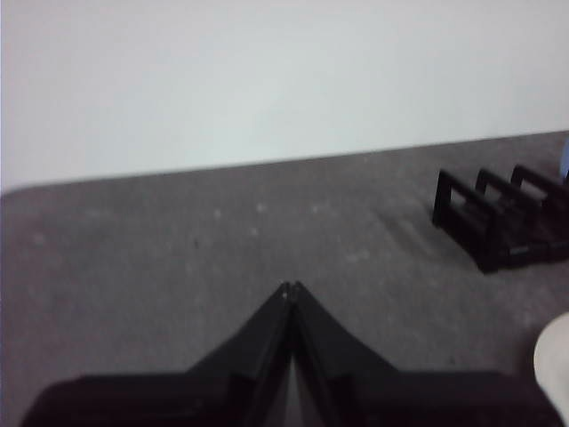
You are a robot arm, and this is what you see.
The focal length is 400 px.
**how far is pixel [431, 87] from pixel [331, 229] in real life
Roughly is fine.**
41 cm

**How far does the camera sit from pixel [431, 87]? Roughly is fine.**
78 cm

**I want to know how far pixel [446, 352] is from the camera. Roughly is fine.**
35 cm

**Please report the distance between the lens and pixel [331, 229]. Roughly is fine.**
54 cm

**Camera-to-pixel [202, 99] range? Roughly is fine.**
71 cm

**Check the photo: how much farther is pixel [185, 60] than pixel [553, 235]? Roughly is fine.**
21 cm

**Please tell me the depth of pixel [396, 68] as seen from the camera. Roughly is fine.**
75 cm

